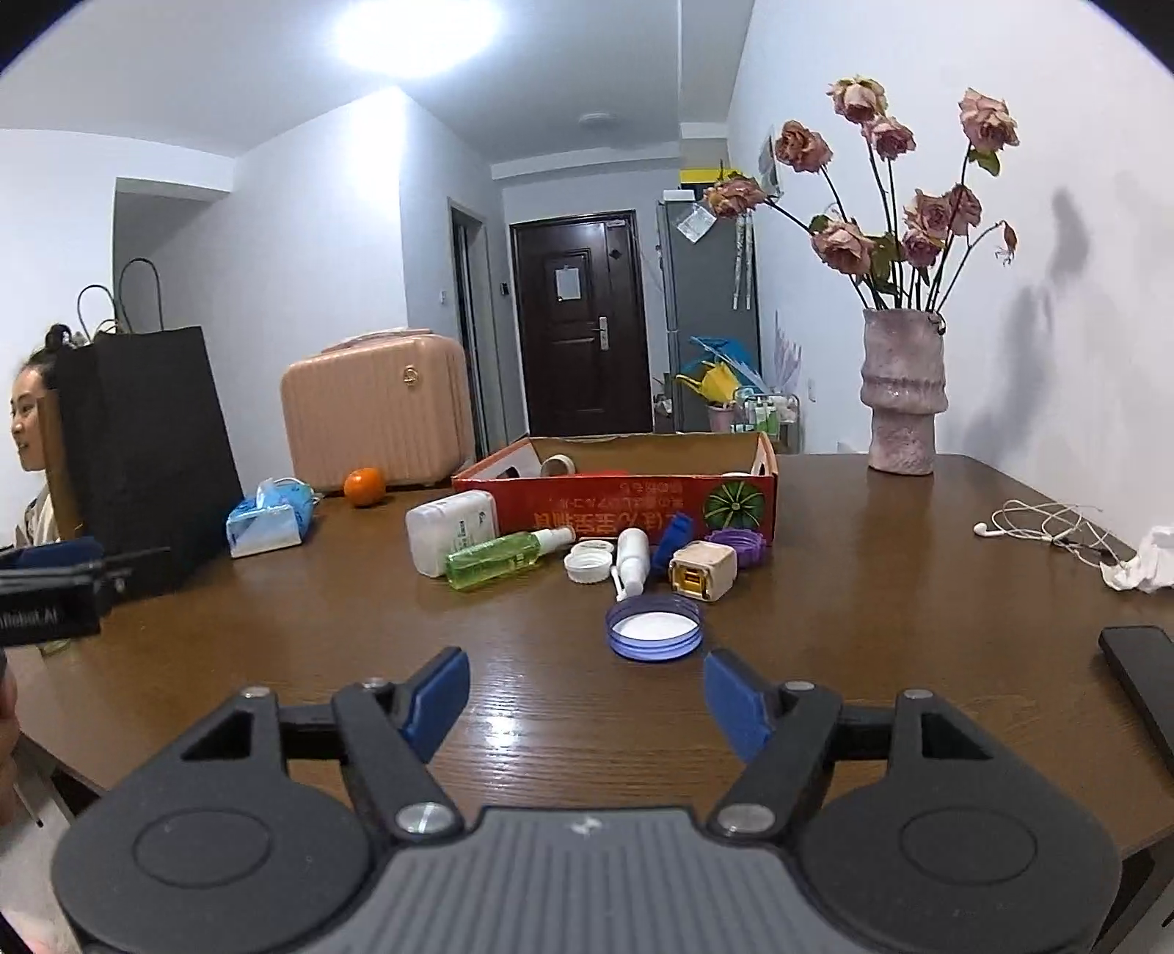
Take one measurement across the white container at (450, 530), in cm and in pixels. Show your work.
Physical span ≈ 9.0 cm
Edge pixels: (409, 547), (496, 521)
Apparent span = √((496 − 409)² + (547 − 521)²) = 91 px
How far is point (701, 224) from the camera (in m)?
2.860
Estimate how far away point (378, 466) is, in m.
0.821
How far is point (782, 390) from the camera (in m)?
2.478
